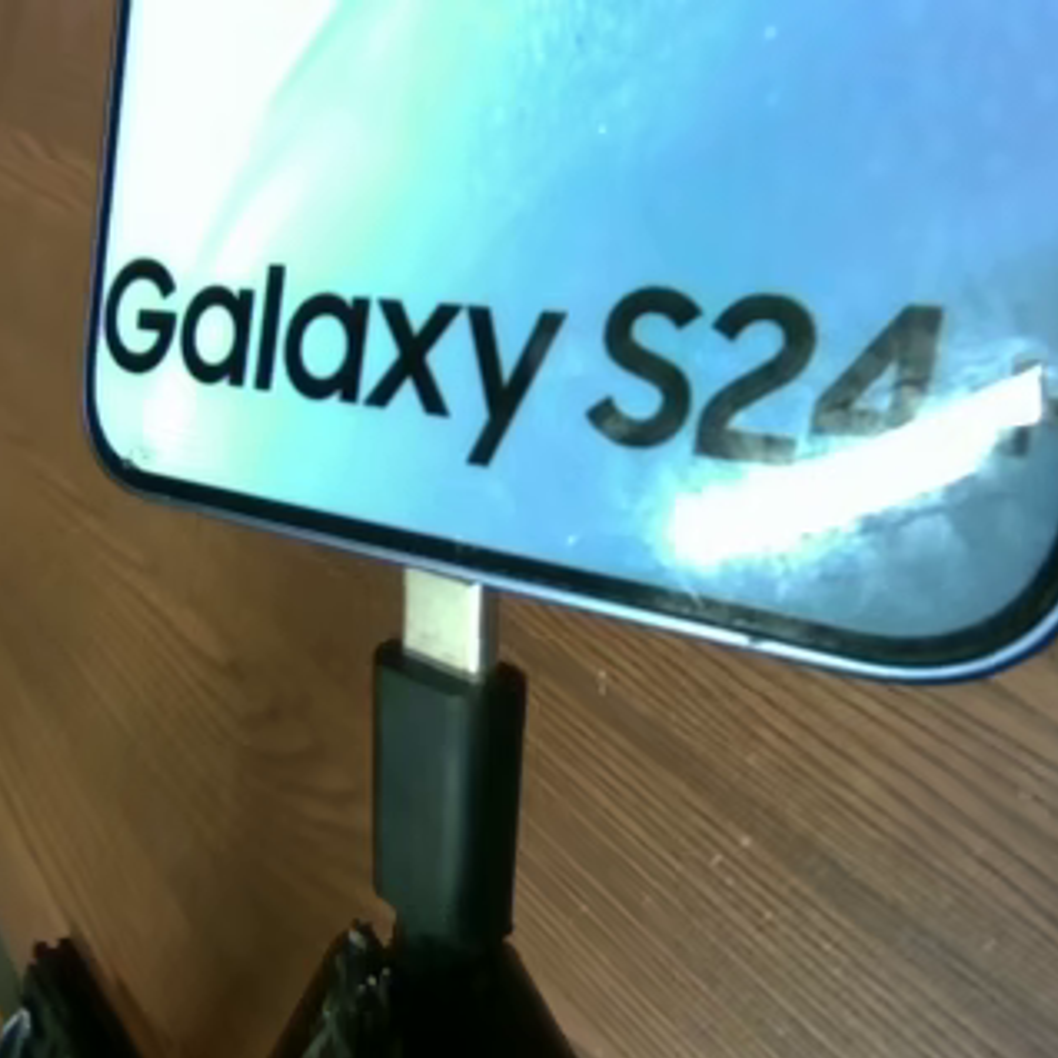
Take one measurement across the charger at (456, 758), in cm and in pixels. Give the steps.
Physical size ~ 1.2 cm
Edge pixels: (374, 758), (520, 758)
Size in pixels = 520 - 374 = 146 px
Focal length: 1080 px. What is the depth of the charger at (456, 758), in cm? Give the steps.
Depth = focal length * physical size / size in pixels = 1080 * 1.2 / 146 = 8.9 cm
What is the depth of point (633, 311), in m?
0.06
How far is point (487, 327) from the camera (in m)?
0.07
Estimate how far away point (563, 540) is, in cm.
6.4
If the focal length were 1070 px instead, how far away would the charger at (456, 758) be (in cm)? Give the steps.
Depth = focal length * physical size / size in pixels = 1070 * 1.2 / 146 = 8.8 cm
